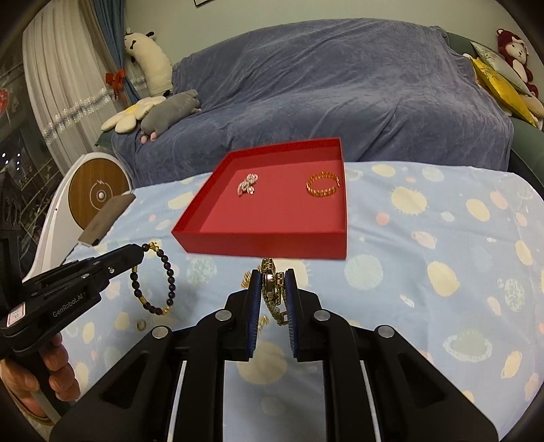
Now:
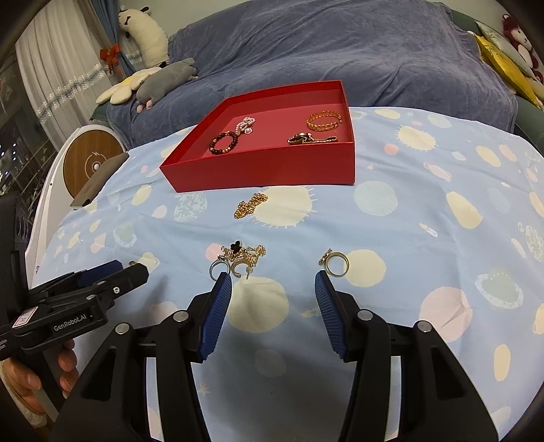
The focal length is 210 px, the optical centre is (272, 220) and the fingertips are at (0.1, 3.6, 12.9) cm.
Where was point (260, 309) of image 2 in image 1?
[265, 367]
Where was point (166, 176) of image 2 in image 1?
[177, 239]
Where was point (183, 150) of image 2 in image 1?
[192, 212]
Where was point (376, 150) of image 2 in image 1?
[369, 219]
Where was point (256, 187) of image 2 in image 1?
[260, 257]
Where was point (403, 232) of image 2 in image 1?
[383, 304]
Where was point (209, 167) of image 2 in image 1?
[218, 240]
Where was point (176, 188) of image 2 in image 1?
[187, 250]
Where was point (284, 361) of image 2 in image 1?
[283, 405]
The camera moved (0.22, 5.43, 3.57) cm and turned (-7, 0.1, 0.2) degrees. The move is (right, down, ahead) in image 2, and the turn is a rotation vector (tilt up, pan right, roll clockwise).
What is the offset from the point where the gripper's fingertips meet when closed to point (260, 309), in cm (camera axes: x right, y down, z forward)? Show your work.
Same point in image 1: (265, 367)
Lens distortion: too large to triangulate
Depth by eye ≈ 14.8 cm
Right of the camera ≈ -0.9 cm
Down from the camera ≈ 6.7 cm
Offset = (right, down, depth) − fingertips = (-0.9, 6.7, 14.8) − (0.1, 3.6, 12.9) = (-1.0, 3.1, 1.9) cm
If I closed now, would that point be between the fingertips? no
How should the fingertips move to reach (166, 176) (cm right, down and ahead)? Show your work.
Same point in image 1: (177, 239)
Lens distortion: too large to triangulate
Depth by eye ≈ 25.5 cm
Right of the camera ≈ -14.3 cm
Down from the camera ≈ -6.1 cm
Offset = (right, down, depth) − fingertips = (-14.3, -6.1, 25.5) − (0.1, 3.6, 12.9) = (-14.4, -9.7, 12.6) cm
If I closed now, would that point be between the fingertips? no
